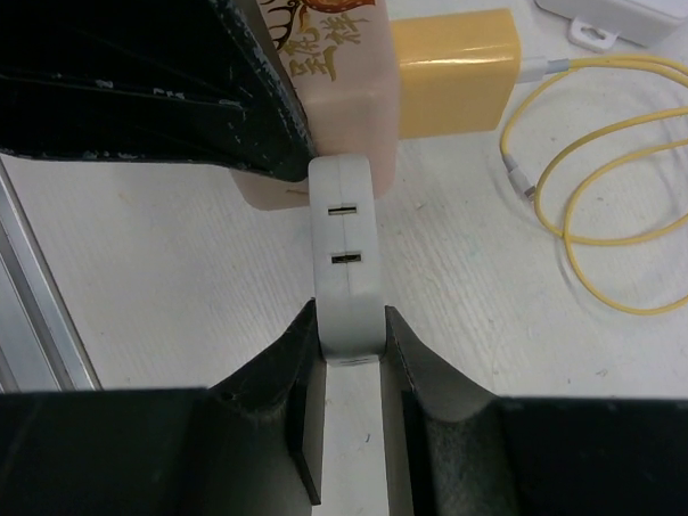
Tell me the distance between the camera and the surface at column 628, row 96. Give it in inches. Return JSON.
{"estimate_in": 10.1}

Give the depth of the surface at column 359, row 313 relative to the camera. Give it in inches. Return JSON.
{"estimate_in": 4.3}

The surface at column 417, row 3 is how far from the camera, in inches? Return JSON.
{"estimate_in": 10.2}

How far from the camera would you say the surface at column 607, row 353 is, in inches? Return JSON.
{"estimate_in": 10.0}

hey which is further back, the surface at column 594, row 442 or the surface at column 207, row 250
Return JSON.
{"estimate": "surface at column 207, row 250"}

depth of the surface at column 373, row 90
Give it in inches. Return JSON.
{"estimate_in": 4.6}

